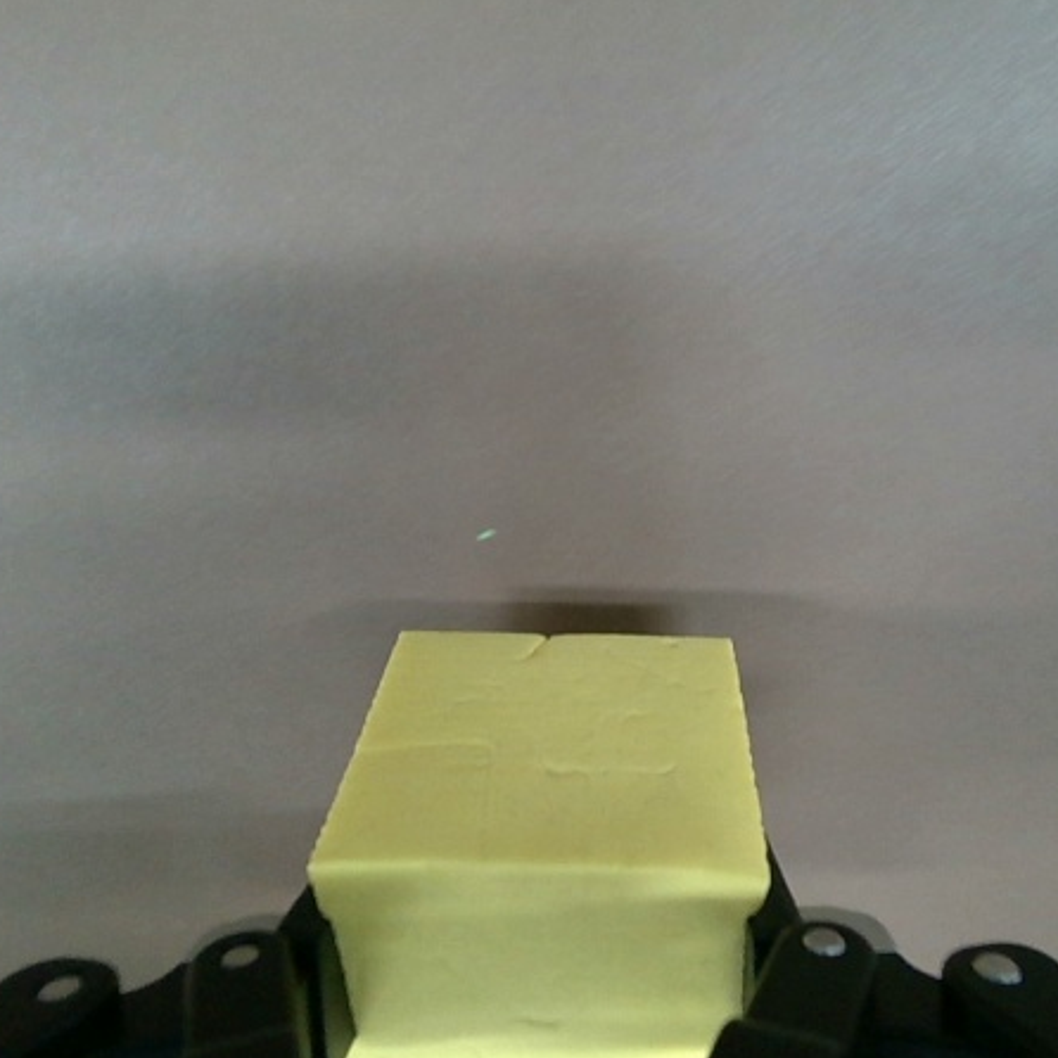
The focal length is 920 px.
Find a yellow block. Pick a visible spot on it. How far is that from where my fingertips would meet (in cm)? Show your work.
Where the fingertips would meet: pixel (555, 855), depth ≈ 16.4 cm
Yellow block: pixel (539, 867), depth ≈ 12.4 cm
Ahead = object depth - fingertip depth = 12.4 - 16.4 = -4.0 cm
Right of the fingertips ≈ 0.1 cm
Down from the fingertips ≈ -1.3 cm
Straight-line distance = sqrt(ahead^2 + right^2 + down^2) = sqrt((-4.0)^2 + 0.1^2 + (-1.3)^2) = 4.2 cm
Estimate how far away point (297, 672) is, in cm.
20.5
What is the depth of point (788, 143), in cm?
17.2
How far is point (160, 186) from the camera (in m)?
0.18
